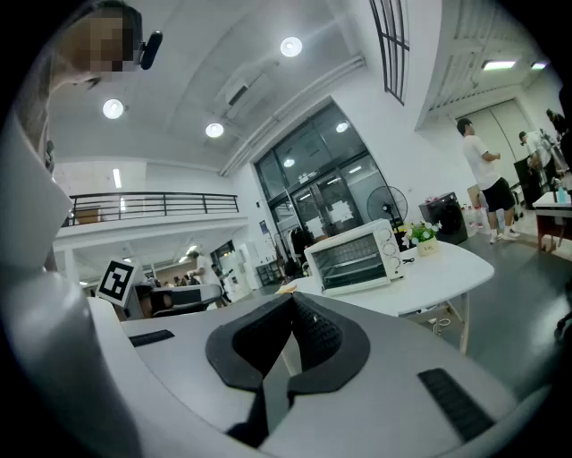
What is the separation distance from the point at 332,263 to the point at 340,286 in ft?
0.752

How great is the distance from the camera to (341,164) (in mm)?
3152

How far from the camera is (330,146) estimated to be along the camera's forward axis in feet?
10.652

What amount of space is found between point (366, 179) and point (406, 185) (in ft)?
3.027

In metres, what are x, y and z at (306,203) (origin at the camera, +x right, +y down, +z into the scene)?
(0.370, -0.723, 3.839)

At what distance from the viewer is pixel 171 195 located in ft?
9.948

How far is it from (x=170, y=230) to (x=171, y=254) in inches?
61.35

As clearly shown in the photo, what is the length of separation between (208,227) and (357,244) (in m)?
4.062

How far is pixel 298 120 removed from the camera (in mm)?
3398

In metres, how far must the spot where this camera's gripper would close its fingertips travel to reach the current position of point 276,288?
3.781

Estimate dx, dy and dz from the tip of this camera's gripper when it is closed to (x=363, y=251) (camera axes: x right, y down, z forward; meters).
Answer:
(0.421, 0.084, 0.639)

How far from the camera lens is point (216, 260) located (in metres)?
5.252

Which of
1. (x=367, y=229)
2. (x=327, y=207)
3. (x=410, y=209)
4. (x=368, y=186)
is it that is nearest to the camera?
(x=367, y=229)

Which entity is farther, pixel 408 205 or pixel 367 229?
pixel 408 205

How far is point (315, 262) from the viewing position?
2.226ft

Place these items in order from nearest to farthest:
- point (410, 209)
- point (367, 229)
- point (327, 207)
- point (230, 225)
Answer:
1. point (367, 229)
2. point (410, 209)
3. point (327, 207)
4. point (230, 225)

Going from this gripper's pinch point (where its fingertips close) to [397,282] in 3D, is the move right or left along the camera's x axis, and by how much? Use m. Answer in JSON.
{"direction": "right", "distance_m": 0.442}

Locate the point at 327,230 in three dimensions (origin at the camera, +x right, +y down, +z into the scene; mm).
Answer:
(921, 45, 3573)

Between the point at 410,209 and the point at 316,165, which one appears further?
the point at 316,165

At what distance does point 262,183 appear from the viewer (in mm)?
4568

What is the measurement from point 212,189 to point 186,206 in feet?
3.787

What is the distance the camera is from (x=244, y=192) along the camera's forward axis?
4649 millimetres

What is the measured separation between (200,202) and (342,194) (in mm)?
4177

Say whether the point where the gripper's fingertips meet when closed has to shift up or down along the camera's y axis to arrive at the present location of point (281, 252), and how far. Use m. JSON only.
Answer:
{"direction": "down", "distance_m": 0.691}

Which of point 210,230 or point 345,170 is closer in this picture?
point 345,170

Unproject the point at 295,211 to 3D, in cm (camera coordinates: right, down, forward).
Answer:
(6.5, -50.6, 397.6)

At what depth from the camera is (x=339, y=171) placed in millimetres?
3216
